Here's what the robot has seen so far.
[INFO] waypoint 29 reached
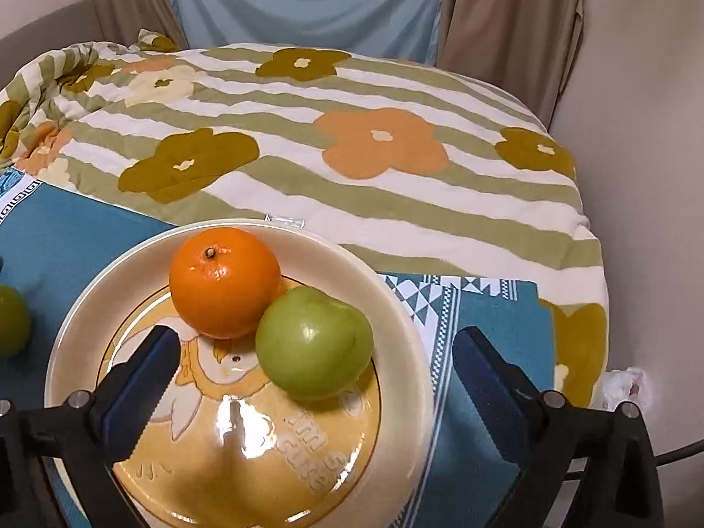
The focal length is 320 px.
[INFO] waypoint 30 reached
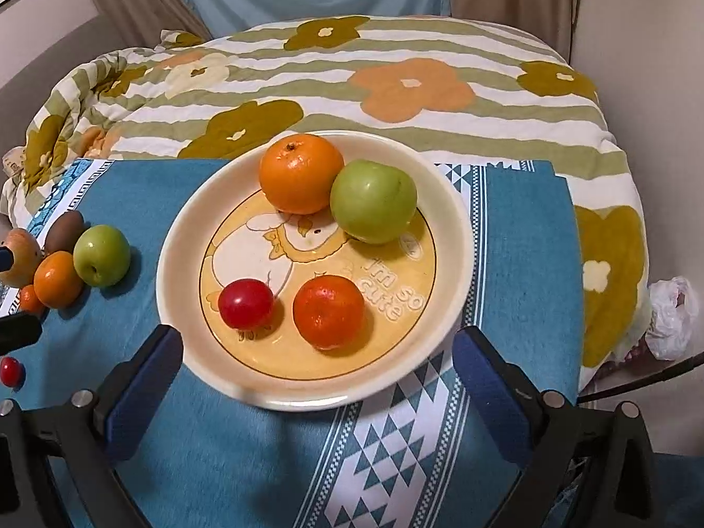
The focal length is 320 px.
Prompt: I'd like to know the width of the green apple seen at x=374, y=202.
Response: about 5.3 cm

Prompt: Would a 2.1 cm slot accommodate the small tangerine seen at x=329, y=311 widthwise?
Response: no

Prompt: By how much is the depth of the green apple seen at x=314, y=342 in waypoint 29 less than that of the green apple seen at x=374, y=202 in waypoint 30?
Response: 5.1 cm

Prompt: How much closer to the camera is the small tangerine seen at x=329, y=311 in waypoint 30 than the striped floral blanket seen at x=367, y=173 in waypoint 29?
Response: 42.0 cm

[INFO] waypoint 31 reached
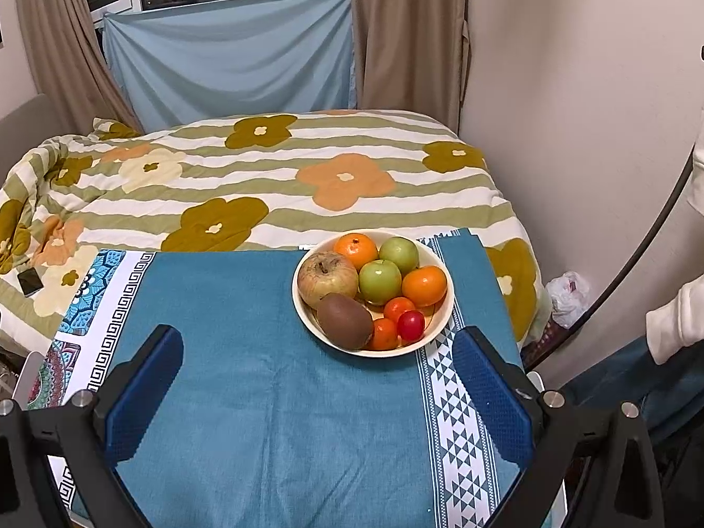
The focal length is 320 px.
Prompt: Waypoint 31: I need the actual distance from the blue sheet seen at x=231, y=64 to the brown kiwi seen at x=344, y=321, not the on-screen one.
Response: about 151.7 cm

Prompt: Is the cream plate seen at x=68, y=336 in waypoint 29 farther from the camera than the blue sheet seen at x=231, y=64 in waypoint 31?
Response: no

